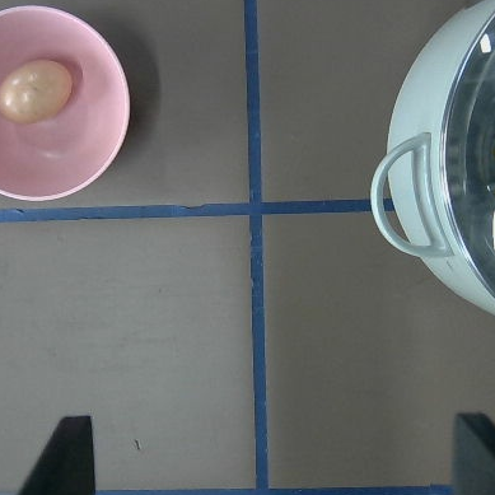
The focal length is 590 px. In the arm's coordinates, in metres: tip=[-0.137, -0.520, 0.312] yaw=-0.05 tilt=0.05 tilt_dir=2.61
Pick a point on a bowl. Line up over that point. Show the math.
Bowl: at (61, 164)
Spot straight below the gripper: (257, 257)
Gap right in the picture ~ -0.151 m
Gap up in the picture ~ 0.075 m
Picture right, in the arm's axes = (cos(yaw), sin(yaw)) = (cos(-0.05), sin(-0.05)) = (0.999, -0.050)
Picture up, in the arm's axes = (-sin(yaw), cos(yaw)) = (0.050, 0.999)
Move = gap right * picture right + gap up * picture up = -0.151 * (0.999, -0.050) + 0.075 * (0.050, 0.999) = (-0.147, 0.082) m
Goal = tip + move = (-0.137, -0.520) + (-0.147, 0.082) = (-0.284, -0.438) m
Distance to move = sqrt((-0.147)**2 + 0.082**2) = 0.168 m
Lined up before moving (within 0.02 m)? 0.168 >= 0.02, so no
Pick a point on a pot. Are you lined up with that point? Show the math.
Pot: at (424, 126)
Spot straight below the gripper: (257, 257)
Gap right in the picture ~ 0.098 m
Gap up in the picture ~ 0.094 m
Picture right, in the arm's axes = (cos(yaw), sin(yaw)) = (cos(-0.05), sin(-0.05)) = (0.999, -0.050)
Picture up, in the arm's axes = (-sin(yaw), cos(yaw)) = (0.050, 0.999)
Move = gap right * picture right + gap up * picture up = 0.098 * (0.999, -0.050) + 0.094 * (0.050, 0.999) = (0.103, 0.089) m
Goal = tip + move = (-0.137, -0.520) + (0.103, 0.089) = (-0.034, -0.431) m
Distance to move = sqrt(0.103**2 + 0.089**2) = 0.136 m
Lined up (within 0.02 m)? 0.136 >= 0.02, so no
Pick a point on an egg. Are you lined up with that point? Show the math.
Egg: at (36, 88)
Spot straight below the gripper: (257, 257)
Gap right in the picture ~ -0.164 m
Gap up in the picture ~ 0.132 m
Picture right, in the arm's axes = (cos(yaw), sin(yaw)) = (cos(-0.05), sin(-0.05)) = (0.999, -0.050)
Picture up, in the arm's axes = (-sin(yaw), cos(yaw)) = (0.050, 0.999)
Move = gap right * picture right + gap up * picture up = -0.164 * (0.999, -0.050) + 0.132 * (0.050, 0.999) = (-0.157, 0.140) m
Goal = tip + move = (-0.137, -0.520) + (-0.157, 0.140) = (-0.294, -0.380) m
Distance to move = sqrt((-0.157)**2 + 0.140**2) = 0.210 m
Lined up (within 0.02 m)? 0.210 >= 0.02, so no
